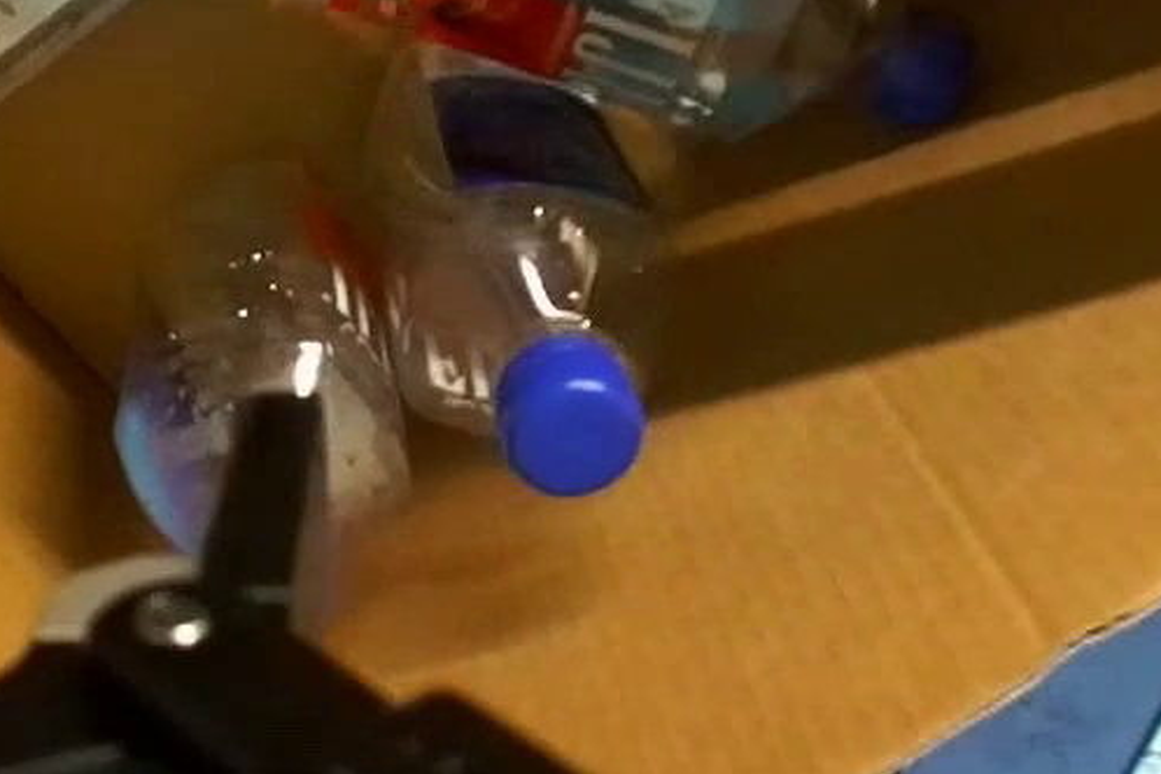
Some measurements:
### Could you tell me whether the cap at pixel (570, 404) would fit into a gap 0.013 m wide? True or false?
False

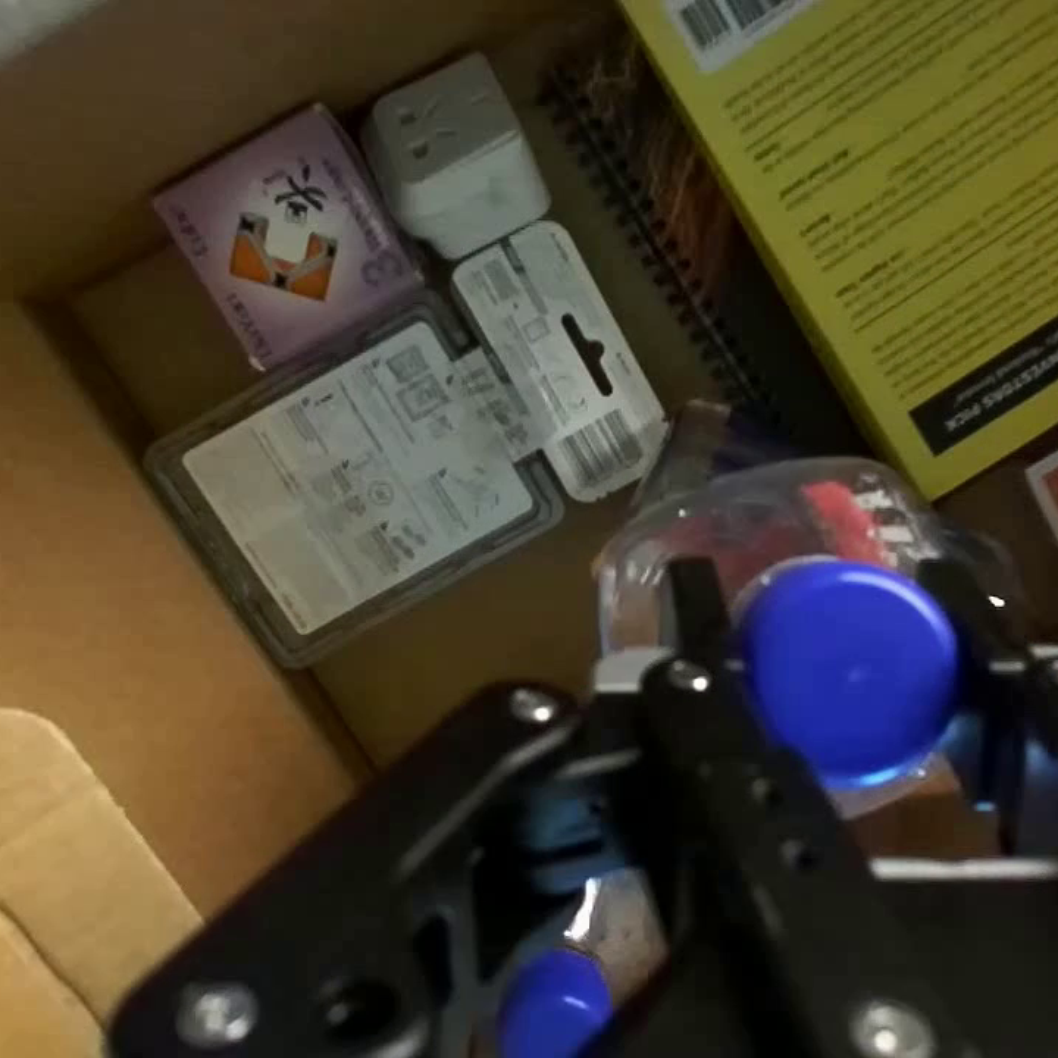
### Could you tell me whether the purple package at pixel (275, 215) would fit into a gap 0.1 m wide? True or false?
True

